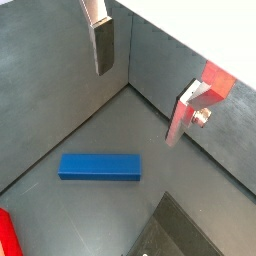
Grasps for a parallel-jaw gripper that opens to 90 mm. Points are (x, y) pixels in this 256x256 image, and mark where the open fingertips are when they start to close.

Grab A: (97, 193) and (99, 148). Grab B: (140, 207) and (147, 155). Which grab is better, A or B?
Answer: A

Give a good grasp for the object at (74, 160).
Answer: [[99, 187], [102, 153]]

